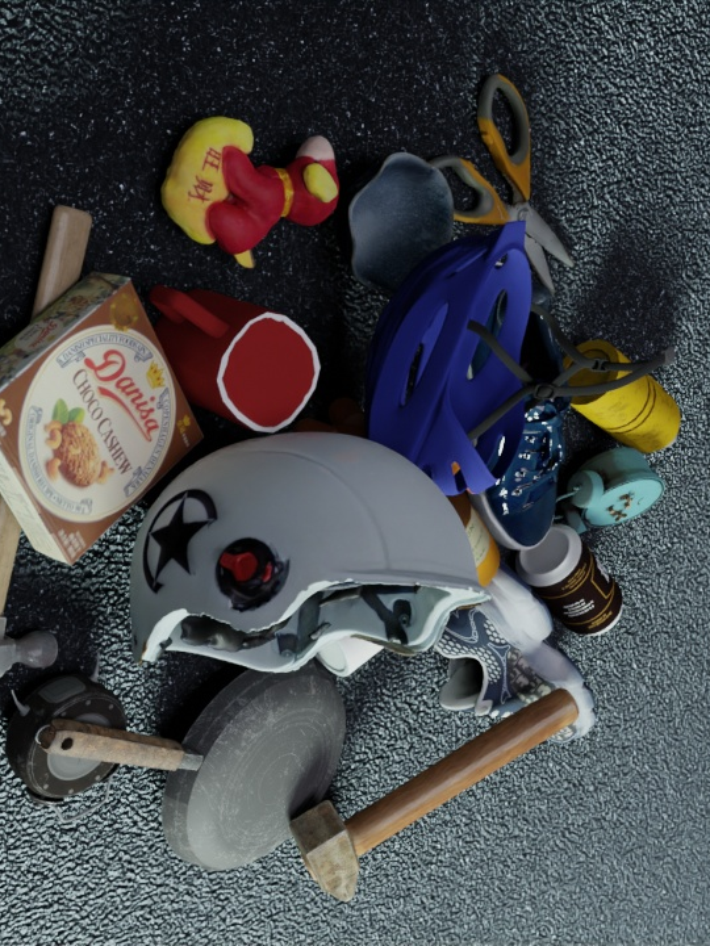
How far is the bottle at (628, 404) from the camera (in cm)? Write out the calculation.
Edge pixels: (577, 349), (680, 428)
Real size ~ 13.0 cm
Apparent size = sqrt((680 - 577)**2 + (428 - 349)**2) = 130 px
Focal length ~ 1210 px
Distance from the camera = focal length * real size / apparent size = 1210 * 13.0 / 130 = 121.0 cm
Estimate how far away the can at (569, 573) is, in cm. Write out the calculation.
Edge pixels: (539, 542), (609, 630)
Real size ~ 11.5 cm
Apparent size = sqrt((609 - 539)**2 + (630 - 542)**2) = 112 px
Distance from the camera = focal length * real size / apparent size = 1210 * 11.5 / 112 = 124.2 cm
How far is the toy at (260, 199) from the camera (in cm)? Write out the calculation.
Edge pixels: (160, 192), (339, 192)
Real size ~ 13.0 cm
Apparent size = 339 - 160 = 179 px
Distance from the camera = focal length * real size / apparent size = 1210 * 13.0 / 179 = 87.9 cm
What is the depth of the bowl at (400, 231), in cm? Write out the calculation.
Edge pixels: (391, 153), (391, 293)
Real size ~ 11.1 cm
Apparent size = 293 - 153 = 140 px
Distance from the camera = focal length * real size / apparent size = 1210 * 11.1 / 140 = 95.9 cm
